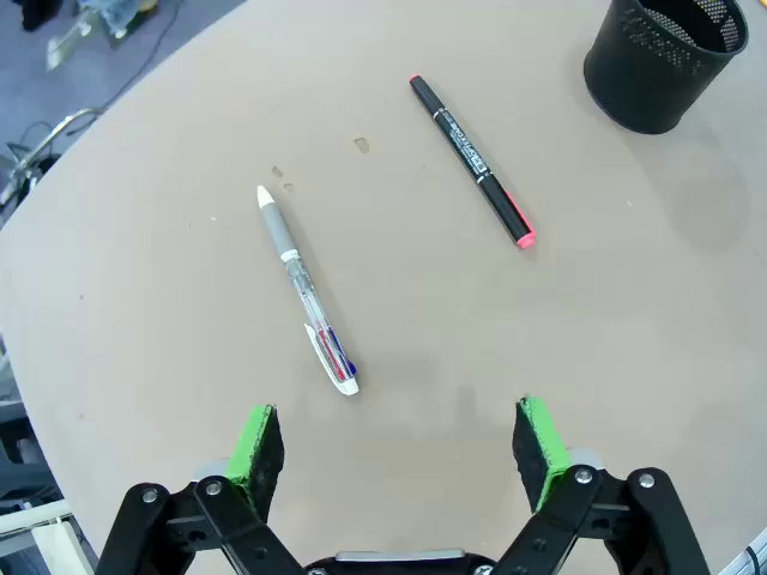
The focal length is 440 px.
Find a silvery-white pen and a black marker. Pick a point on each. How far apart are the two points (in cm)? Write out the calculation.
Silvery-white pen: at (305, 292), depth ≈ 25.4 cm
Black marker: at (471, 159), depth ≈ 24.8 cm
Gap across the image ≈ 12.7 cm
Depth gap = 25.4 - 24.8 = 0.6 cm
Distance = √(gap across the image² + depth gap²) = √(12.7² + 0.6²) = 12.7 cm
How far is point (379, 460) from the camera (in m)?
0.242
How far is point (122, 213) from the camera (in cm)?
28.9
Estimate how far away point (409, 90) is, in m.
0.266
